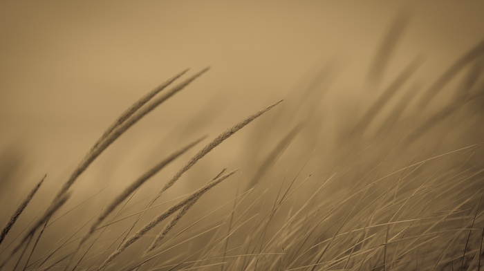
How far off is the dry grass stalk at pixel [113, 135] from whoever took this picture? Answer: Seen from the camera, the dry grass stalk at pixel [113, 135] lies at a depth of 27.0 inches.
